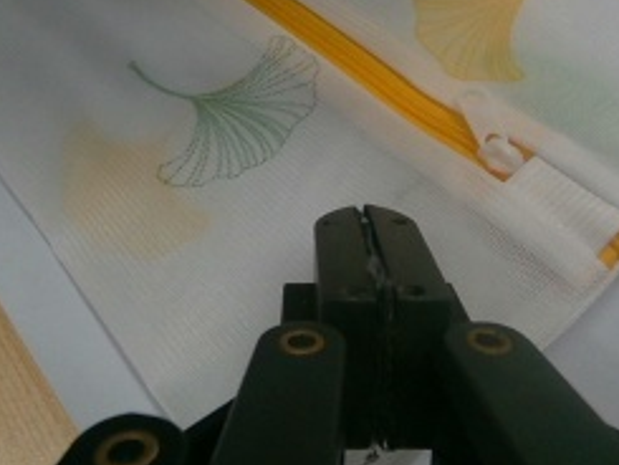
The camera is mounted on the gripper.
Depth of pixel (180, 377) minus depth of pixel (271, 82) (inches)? -1.2
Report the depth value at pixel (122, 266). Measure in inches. 5.5
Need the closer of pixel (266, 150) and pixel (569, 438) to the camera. pixel (569, 438)
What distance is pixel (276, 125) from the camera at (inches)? 5.9
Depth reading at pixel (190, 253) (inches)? 5.5
